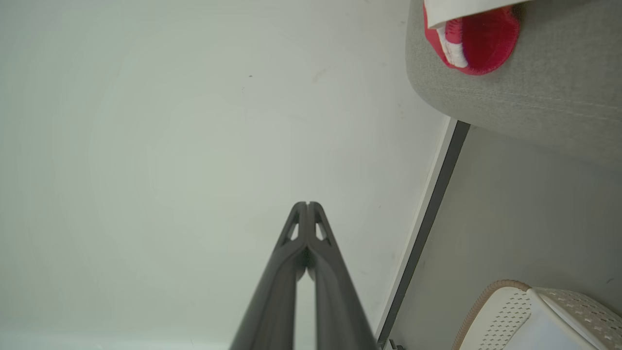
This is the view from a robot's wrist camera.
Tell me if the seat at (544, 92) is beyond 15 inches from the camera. no
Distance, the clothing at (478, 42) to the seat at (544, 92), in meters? 0.058 meters
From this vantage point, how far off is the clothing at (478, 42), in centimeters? 16.6 centimeters
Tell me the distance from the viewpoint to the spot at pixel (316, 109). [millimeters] 601 millimeters
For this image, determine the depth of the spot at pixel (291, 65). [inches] 21.8 inches
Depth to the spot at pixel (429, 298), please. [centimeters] 78.0 centimeters
